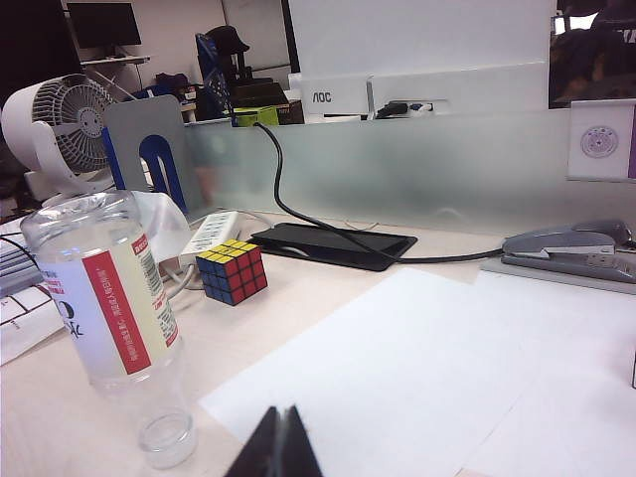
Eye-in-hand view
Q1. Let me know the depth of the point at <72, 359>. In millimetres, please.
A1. 494 millimetres.

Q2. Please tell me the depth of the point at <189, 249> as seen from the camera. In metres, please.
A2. 0.623 metres.

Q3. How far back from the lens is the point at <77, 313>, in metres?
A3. 0.277 metres.

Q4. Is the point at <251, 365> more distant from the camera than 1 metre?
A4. No.

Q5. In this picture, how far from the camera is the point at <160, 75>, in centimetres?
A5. 415.6 centimetres.

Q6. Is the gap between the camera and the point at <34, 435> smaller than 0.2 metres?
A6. No.

